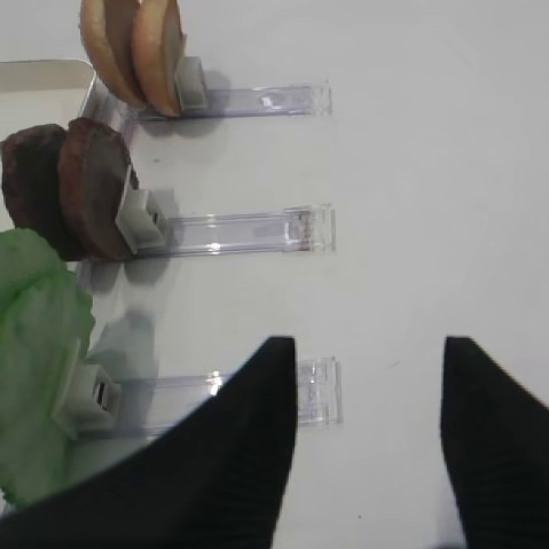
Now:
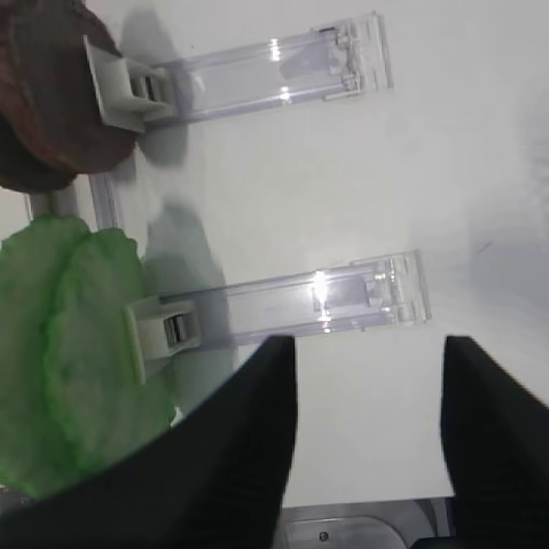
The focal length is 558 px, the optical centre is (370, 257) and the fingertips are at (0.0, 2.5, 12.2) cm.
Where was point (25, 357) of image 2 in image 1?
out of view
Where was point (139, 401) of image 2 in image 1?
[40, 436]
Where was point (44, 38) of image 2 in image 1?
[101, 162]
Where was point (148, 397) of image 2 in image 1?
[49, 441]
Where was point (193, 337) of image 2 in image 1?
[111, 414]
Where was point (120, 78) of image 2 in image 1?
[141, 198]
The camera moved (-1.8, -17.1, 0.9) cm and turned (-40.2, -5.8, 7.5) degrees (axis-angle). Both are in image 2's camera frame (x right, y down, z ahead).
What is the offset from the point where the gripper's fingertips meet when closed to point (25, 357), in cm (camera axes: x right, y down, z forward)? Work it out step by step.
Same point in image 1: out of view, so can't triangulate
Depth by eye: about 21.3 cm
Right of the camera: about -13.0 cm
Down from the camera: about 3.8 cm
From the fingertips = (right, down, depth) - fingertips = (-13.0, 3.8, 21.3) - (0.0, 2.5, 12.2) = (-13.0, 1.3, 9.1) cm
Between the fingers? no
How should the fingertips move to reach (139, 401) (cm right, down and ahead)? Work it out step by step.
Same point in image 1: (40, 436)
Lens distortion: small
Without the rotation = (40, 436) rotated by (40.2, 5.8, -7.5) degrees = (111, 67)
Disparity in y = 67 - 401 = -334 px
Pixels from centre = 67 - 257 = -190 px
Depth = (focal length * move down - pixels from centre * move ahead) / disparity = (558 * (-17.1) - (-190) * 0.9) / (-334) = (-9541.8 - (-171)) / (-334) = -9370.8 / (-334) = 28.1 cm
Right of the camera = (x - centre x) * depth / focal length = (139 - 370) * 28.1 / 558 = -11.6 cm
Down from the camera = (y - centre y) * depth / focal length = (401 - 257) * 28.1 / 558 = 7.3 cm
From the fingertips = (right, down, depth) - fingertips = (-11.6, 7.3, 28.1) - (0.0, 2.5, 12.2) = (-11.6, 4.8, 15.9) cm
Between the fingers? no
